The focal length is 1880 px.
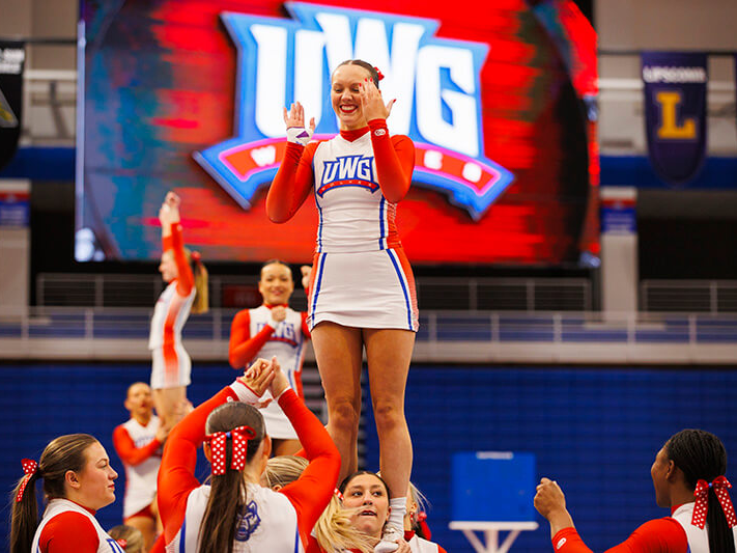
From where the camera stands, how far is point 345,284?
269 inches

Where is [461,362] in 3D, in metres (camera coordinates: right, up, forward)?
(1.28, -1.18, 25.86)

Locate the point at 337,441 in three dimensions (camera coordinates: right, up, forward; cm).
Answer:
(-11, -60, 678)

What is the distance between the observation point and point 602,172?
28.7m

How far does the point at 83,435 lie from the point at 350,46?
1708 cm

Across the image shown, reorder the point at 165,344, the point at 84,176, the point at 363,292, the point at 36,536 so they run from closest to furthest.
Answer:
the point at 36,536, the point at 363,292, the point at 165,344, the point at 84,176

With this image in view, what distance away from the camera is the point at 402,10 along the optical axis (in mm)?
23176

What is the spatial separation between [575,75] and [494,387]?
4.65 m

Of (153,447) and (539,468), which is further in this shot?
(539,468)

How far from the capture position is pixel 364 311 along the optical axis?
6789 mm

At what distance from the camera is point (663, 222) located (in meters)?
35.0

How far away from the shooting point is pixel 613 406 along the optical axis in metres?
25.5

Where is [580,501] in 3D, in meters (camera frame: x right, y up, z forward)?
(2.79, -2.95, 24.67)

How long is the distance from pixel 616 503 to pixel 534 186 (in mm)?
4699

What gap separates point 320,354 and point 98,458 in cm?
128

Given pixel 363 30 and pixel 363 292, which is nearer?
pixel 363 292

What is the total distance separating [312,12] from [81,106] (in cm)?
312

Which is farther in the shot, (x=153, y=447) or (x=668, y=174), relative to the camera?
(x=668, y=174)

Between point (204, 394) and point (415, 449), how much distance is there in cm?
295

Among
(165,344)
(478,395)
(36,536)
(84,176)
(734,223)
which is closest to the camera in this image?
(36,536)

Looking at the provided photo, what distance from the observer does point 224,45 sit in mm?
22595

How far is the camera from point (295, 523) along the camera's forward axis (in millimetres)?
5045

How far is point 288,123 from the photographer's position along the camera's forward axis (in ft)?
23.0
